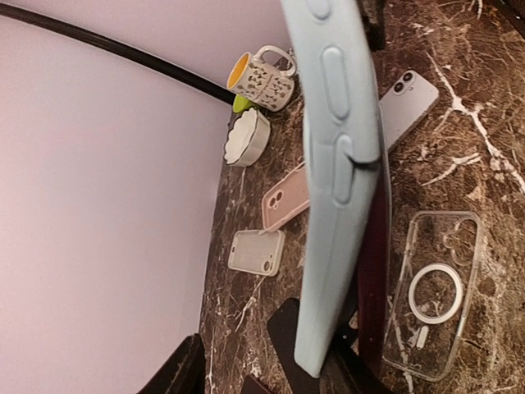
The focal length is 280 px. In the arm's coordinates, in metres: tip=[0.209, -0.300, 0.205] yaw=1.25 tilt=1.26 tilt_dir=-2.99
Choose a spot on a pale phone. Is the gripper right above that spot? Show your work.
Pale phone: pixel (413, 96)
Spot straight below the gripper: (448, 331)
Gap right in the image ≈ 0.052 m, ignoring height (the point only appears left of the landing spot because of the viewpoint)
Gap up in the image ≈ 0.251 m
Image right, in the arm's axes = (cos(yaw), sin(yaw)) = (cos(1.25), sin(1.25)) = (0.315, 0.949)
Image up, in the arm's axes = (-sin(yaw), cos(yaw)) = (-0.949, 0.315)
Move = gap right × image right + gap up × image up = 0.052 × (0.315, 0.949) + 0.251 × (-0.949, 0.315) = (-0.222, 0.128) m
New position = tip + move = (0.209, -0.300) + (-0.222, 0.128) = (-0.013, -0.172) m
Length of the move = √((-0.222)² + 0.128²) = 0.256 m
Lined up (within 0.02 m)? 0.256 ≥ 0.02, so no
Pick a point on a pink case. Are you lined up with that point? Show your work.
Pink case: pixel (287, 199)
Spot straight below the gripper: (448, 331)
Gap right in the image ≈ -0.189 m
Gap up in the image ≈ 0.238 m
Image right, in the arm's axes = (cos(yaw), sin(yaw)) = (cos(1.25), sin(1.25)) = (0.315, 0.949)
Image up, in the arm's axes = (-sin(yaw), cos(yaw)) = (-0.949, 0.315)
Move = gap right × image right + gap up × image up = -0.189 × (0.315, 0.949) + 0.238 × (-0.949, 0.315) = (-0.285, -0.104) m
New position = tip + move = (0.209, -0.300) + (-0.285, -0.104) = (-0.076, -0.404) m
Length of the move = √((-0.285)² + (-0.104)²) = 0.303 m
Lined up (within 0.02 m)? 0.303 ≥ 0.02, so no
